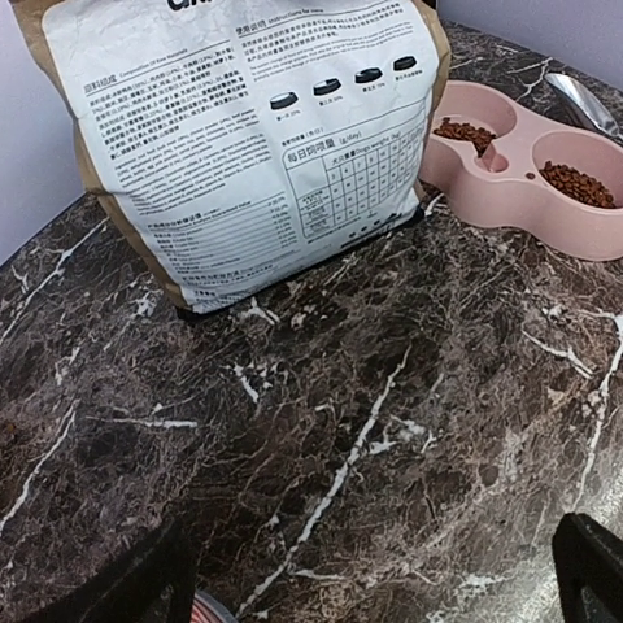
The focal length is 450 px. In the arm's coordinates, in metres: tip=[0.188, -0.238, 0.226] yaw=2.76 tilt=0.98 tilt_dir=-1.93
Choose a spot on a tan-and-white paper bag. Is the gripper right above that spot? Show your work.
Tan-and-white paper bag: at (240, 131)
Spot straight below the gripper: (385, 560)
Error right in the picture ≈ -0.080 m
Error up in the picture ≈ 0.224 m
Picture right, in the arm's axes = (cos(yaw), sin(yaw)) = (cos(2.76), sin(2.76)) = (-0.928, 0.372)
Picture up, in the arm's axes = (-sin(yaw), cos(yaw)) = (-0.372, -0.928)
Move = error right × picture right + error up × picture up = -0.080 × (-0.928, 0.372) + 0.224 × (-0.372, -0.928) = (-0.009, -0.238) m
Goal = tip + move = (0.188, -0.238) + (-0.009, -0.238) = (0.179, -0.476) m
Length of the move = √((-0.009)² + (-0.238)²) = 0.238 m
Lined up (within 0.02 m)? 0.238 ≥ 0.02, so no
